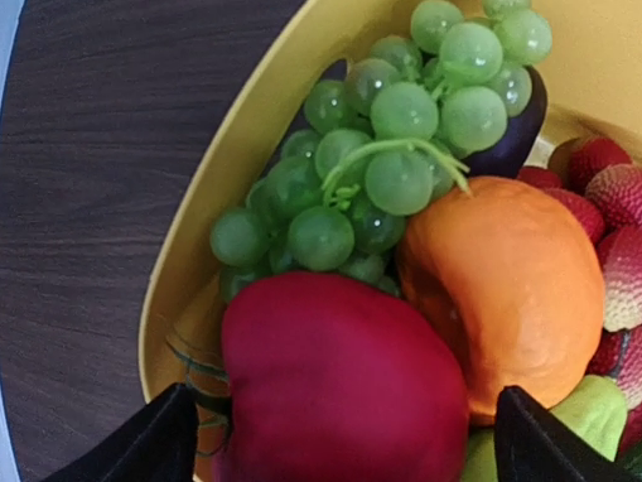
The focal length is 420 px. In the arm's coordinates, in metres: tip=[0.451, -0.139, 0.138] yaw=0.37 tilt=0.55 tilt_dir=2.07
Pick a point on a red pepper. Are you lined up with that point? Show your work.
Red pepper: at (343, 387)
Where the gripper would land: (345, 412)
Gap right in the picture ≈ 0.001 m
Gap up in the picture ≈ 0.013 m
Picture right, in the arm's axes = (cos(yaw), sin(yaw)) = (cos(0.37), sin(0.37)) = (0.932, 0.362)
Picture up, in the arm's axes = (-sin(yaw), cos(yaw)) = (-0.362, 0.932)
Move = gap right × picture right + gap up × picture up = 0.001 × (0.932, 0.362) + 0.013 × (-0.362, 0.932) = (-0.004, 0.012) m
New position = tip + move = (0.451, -0.139) + (-0.004, 0.012) = (0.447, -0.127) m
Distance to move = √((-0.004)² + 0.012²) = 0.013 m
Lined up (within 0.02 m)? 0.013 < 0.02, so yes
